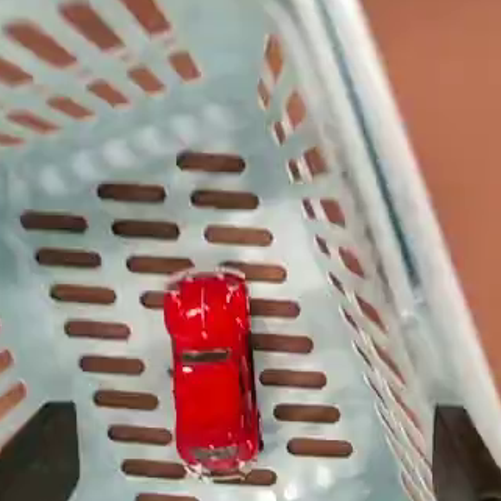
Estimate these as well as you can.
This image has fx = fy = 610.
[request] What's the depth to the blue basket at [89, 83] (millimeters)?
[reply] 268 millimeters
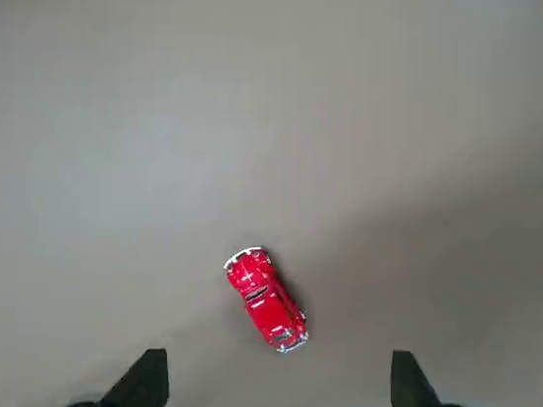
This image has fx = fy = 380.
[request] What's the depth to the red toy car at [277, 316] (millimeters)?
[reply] 382 millimeters
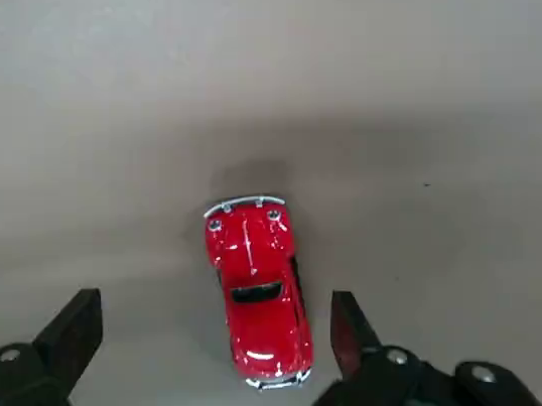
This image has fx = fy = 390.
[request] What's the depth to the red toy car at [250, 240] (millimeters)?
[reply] 196 millimeters
